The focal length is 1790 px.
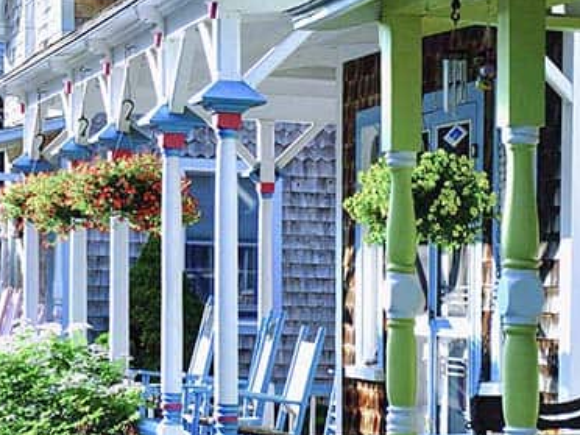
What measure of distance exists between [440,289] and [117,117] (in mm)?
2999

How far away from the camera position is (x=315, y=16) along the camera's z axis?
8215 millimetres

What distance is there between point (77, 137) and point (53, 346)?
297cm

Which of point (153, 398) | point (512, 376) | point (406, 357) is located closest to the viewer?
point (512, 376)

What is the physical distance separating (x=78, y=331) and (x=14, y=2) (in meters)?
10.7

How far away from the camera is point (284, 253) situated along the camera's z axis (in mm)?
19243

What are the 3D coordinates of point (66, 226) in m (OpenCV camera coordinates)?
(-1.76, 0.07, 14.20)

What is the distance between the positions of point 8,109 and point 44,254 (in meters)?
3.04

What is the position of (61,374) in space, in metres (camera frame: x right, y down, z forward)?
(-1.52, 1.05, 11.99)

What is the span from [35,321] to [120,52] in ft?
12.4

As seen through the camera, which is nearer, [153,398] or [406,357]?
[406,357]

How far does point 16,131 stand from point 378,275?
8928mm

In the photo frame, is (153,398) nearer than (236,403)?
No

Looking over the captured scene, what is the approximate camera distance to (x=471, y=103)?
1091 cm

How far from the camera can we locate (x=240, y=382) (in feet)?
55.1

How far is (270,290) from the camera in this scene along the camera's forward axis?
14.9m

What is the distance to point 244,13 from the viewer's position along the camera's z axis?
400 inches

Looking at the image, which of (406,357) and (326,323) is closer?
(406,357)

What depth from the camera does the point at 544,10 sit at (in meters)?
6.42

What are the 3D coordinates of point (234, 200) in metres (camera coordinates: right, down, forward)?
(-0.30, -0.09, 9.89)

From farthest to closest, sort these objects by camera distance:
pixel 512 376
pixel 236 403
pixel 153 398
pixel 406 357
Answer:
pixel 153 398 → pixel 236 403 → pixel 406 357 → pixel 512 376

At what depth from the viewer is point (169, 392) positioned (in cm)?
1080

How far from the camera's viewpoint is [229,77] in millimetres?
10017
